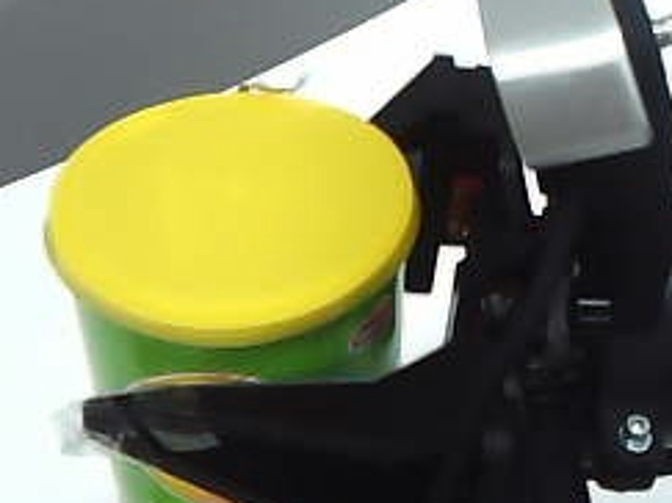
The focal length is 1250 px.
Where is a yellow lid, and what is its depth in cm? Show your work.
Pixel: (233, 216)
Edge pixels: (47, 236), (416, 202)
Size in the image = √((416 - 47)² + (236 - 202)²) = 371 px
Real size ≈ 6.9 cm
Distance from the camera = focal length · real size / size in the image = 1250 · 6.9 / 371 = 23.2 cm
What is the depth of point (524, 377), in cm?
23.8
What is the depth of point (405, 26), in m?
0.574
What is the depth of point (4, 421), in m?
0.434
